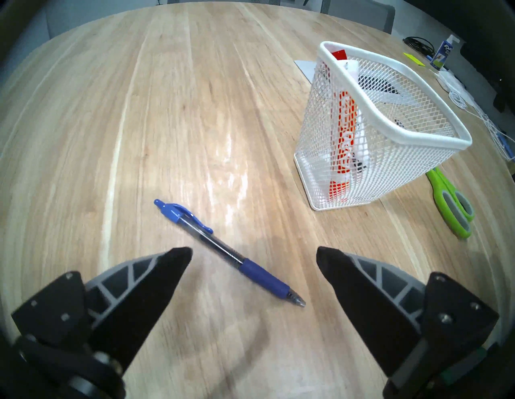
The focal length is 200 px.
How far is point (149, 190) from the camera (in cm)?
16.8
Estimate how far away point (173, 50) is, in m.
0.302
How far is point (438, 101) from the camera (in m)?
0.119
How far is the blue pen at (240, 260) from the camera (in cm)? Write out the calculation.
Physical size ≈ 14.2 cm
Endpoints: (157, 199), (303, 306)
Size in pixels = √((303 - 157)² + (306 - 199)²) = 181 px
Distance = focal length × physical size / size in pixels = 200 × 14.2 / 181 = 15.7 cm
